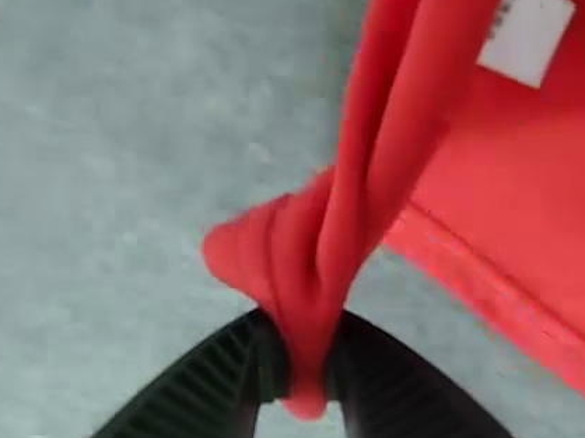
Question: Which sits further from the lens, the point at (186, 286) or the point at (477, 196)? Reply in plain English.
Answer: Ranking the point at (477, 196) and the point at (186, 286) by depth, the farther comes out as the point at (186, 286).

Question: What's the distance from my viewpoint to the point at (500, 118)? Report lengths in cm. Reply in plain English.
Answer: The point at (500, 118) is at a depth of 21.5 cm.

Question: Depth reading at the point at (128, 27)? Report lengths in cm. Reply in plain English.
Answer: The point at (128, 27) appears at a camera distance of 29.3 cm.

